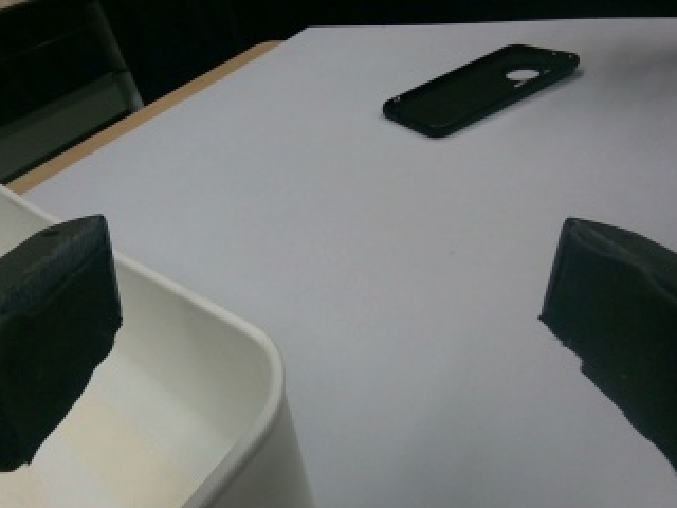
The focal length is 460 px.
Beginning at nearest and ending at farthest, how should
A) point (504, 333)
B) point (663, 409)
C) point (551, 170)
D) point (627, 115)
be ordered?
point (663, 409) → point (504, 333) → point (551, 170) → point (627, 115)

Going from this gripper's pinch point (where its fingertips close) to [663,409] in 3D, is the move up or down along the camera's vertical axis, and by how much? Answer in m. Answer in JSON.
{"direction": "down", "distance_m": 0.021}

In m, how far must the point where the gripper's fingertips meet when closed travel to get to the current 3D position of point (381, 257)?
0.164

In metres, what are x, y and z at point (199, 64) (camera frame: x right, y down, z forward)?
(-0.756, -1.030, 2.438)

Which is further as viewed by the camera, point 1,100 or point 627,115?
point 1,100

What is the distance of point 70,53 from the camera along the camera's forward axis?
1.645 m

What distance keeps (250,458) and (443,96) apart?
40.0 cm

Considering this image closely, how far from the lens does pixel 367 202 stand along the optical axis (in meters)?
0.320

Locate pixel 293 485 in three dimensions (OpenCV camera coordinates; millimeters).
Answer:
(-12, 60, 118)

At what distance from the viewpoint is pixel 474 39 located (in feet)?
1.768

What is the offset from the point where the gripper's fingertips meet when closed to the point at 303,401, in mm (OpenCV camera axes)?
(-16, 64, 94)

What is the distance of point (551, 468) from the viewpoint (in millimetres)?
172

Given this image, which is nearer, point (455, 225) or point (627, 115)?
point (455, 225)

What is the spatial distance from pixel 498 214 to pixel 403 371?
12.9cm

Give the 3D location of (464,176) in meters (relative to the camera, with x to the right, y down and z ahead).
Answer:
(0.087, -0.054, 0.328)

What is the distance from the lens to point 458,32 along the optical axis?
1.859 feet

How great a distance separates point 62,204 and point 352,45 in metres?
0.408

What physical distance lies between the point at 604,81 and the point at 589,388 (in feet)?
1.053

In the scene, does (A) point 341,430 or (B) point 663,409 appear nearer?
(B) point 663,409

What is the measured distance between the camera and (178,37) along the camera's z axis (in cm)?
229.1

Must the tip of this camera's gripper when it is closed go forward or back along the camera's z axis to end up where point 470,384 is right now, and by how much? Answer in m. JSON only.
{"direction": "forward", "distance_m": 0.091}

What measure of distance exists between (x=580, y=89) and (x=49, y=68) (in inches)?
72.48

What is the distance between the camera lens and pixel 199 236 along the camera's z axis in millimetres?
317

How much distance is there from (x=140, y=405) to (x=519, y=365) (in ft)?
0.575

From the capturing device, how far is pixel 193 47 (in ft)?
7.786

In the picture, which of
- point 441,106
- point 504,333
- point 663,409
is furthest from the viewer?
point 441,106

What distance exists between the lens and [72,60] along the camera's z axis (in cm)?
165.7
